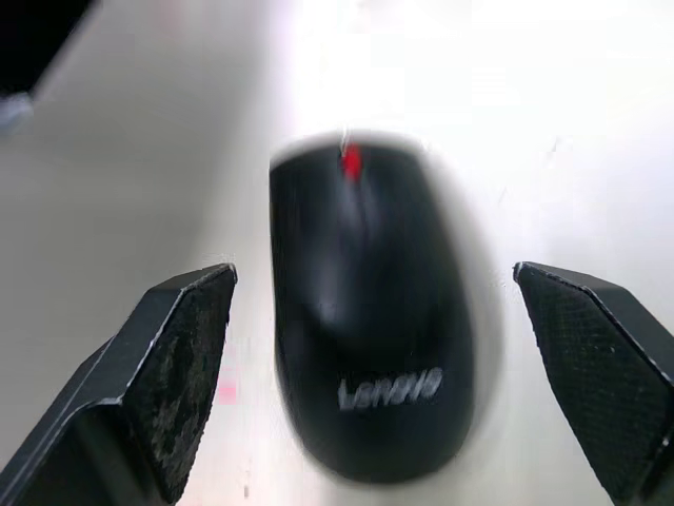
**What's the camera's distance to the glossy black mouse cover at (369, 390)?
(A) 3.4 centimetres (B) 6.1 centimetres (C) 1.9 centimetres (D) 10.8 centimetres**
D

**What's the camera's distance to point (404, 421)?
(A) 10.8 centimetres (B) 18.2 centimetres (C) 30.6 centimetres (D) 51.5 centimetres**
A

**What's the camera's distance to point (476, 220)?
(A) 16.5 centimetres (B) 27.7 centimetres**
A

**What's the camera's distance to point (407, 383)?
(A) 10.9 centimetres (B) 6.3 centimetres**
A

